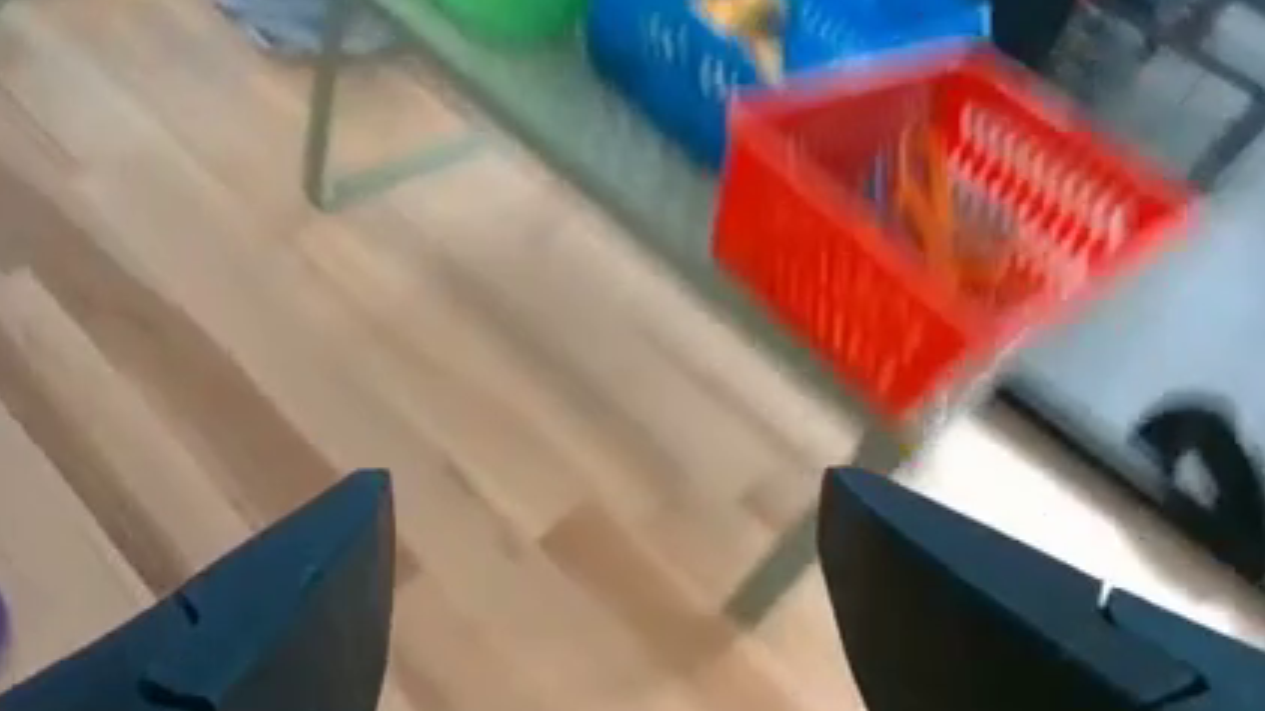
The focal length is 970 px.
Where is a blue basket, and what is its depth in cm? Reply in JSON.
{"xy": [879, 4], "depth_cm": 44.9}
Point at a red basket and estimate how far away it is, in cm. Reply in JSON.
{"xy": [1077, 205], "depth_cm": 37.0}
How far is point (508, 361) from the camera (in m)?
0.480
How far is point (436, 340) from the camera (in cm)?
47.7
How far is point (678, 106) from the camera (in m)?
0.385
